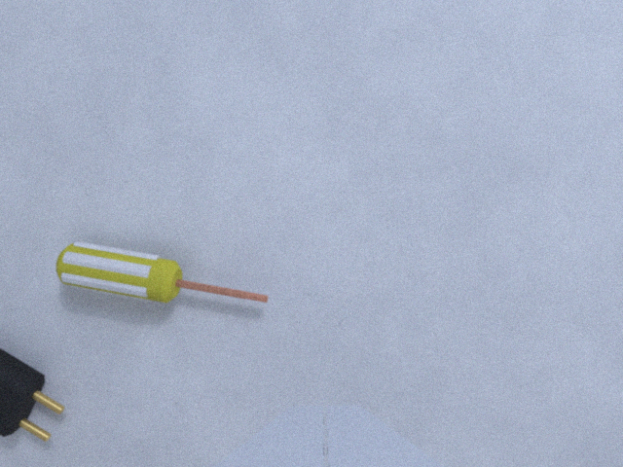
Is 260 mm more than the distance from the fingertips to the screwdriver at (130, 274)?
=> Yes
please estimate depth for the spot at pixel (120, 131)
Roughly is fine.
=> About 243 mm
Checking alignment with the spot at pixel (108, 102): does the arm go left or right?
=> Left
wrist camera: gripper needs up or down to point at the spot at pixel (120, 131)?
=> Up
